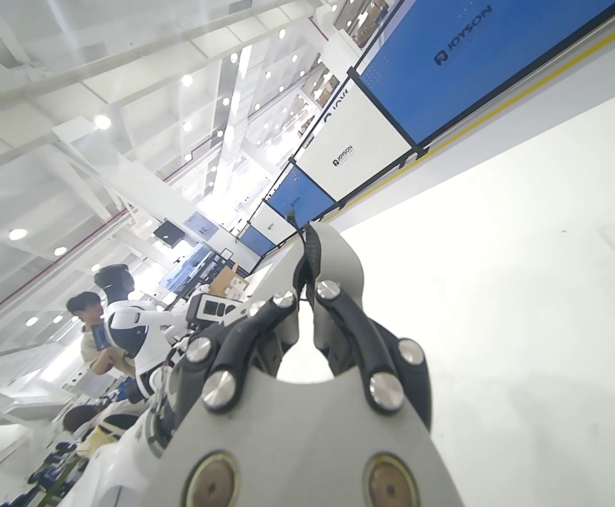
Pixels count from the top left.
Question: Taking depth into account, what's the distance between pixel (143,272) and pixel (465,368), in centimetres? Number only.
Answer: 562.4

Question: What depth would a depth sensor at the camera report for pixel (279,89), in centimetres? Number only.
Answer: 540.2

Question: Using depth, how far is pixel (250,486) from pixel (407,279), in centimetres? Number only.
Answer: 36.1

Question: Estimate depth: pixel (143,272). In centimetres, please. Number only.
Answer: 434.8

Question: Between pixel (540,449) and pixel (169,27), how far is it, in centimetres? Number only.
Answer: 481.0

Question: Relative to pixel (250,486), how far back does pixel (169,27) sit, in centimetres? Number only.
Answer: 295.6

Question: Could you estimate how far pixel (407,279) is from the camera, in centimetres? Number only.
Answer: 36.6

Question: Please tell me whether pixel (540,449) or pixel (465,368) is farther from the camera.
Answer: pixel (465,368)

